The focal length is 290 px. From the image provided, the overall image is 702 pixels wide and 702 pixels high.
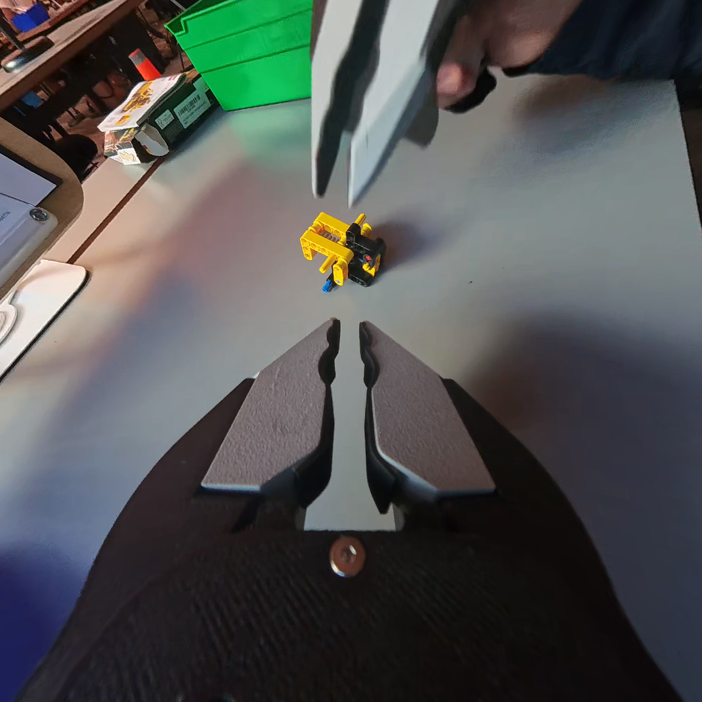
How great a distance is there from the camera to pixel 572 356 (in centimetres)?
15.5

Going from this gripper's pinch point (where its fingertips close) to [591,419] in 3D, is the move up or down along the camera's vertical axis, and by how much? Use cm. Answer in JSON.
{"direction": "down", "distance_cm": 4.8}

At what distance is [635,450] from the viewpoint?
0.130 meters

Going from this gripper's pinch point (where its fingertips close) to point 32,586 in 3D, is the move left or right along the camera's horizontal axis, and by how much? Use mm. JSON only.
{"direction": "left", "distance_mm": 195}

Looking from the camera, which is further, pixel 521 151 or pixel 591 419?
pixel 521 151

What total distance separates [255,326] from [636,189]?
27.7cm

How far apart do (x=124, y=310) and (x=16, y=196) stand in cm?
12.9

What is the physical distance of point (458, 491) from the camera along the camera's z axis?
0.064 meters

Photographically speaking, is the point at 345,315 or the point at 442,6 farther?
the point at 345,315

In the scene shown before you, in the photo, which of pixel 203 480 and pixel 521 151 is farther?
pixel 521 151

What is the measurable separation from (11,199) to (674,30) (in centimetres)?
51.6

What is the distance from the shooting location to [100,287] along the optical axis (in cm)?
32.3

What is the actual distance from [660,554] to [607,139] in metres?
0.266

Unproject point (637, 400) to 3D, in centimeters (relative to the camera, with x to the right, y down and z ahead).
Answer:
(13.5, 2.3, 13.8)

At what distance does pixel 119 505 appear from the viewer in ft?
0.624

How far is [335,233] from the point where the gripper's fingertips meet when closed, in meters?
0.093

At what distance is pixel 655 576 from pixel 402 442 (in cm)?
12.5

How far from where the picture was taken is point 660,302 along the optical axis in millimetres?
155

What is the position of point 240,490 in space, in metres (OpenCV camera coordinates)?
(-0.024, 0.030, 0.064)

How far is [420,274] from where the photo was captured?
0.209 m

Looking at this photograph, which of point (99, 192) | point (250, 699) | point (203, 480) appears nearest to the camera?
point (250, 699)

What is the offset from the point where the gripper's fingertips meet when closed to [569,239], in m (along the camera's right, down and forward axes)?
(0.140, -0.056, 0.036)

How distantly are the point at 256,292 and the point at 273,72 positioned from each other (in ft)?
1.117

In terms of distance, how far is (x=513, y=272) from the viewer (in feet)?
0.619

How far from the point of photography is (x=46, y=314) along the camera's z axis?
320 mm

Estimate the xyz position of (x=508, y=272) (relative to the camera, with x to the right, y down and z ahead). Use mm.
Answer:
(101, -51, 190)

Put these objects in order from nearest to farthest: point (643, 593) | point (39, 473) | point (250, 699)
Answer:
point (250, 699), point (643, 593), point (39, 473)
